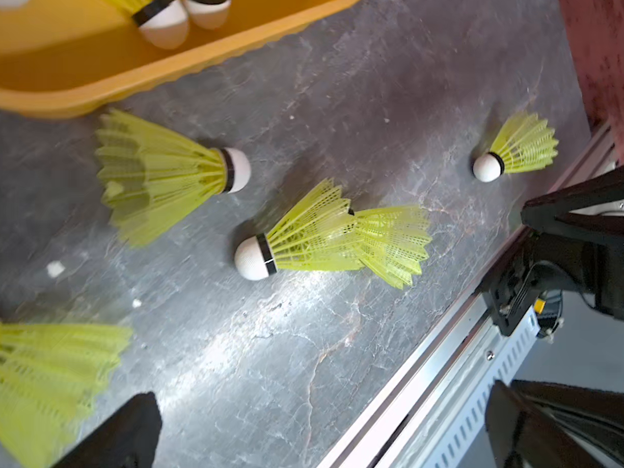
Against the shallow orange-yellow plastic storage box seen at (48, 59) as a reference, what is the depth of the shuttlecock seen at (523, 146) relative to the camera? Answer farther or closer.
Farther.
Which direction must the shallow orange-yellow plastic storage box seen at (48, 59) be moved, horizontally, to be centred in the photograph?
Right.
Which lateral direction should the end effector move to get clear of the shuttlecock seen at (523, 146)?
Left.
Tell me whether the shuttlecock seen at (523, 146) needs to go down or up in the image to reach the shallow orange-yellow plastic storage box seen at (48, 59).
Up.
